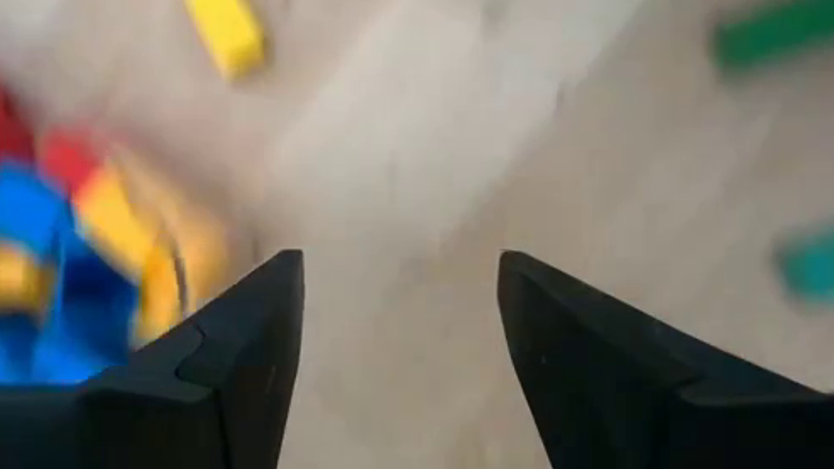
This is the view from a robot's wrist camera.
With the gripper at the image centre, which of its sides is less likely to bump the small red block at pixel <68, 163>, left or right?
Right.
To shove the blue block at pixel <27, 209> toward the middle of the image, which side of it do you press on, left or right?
Left.
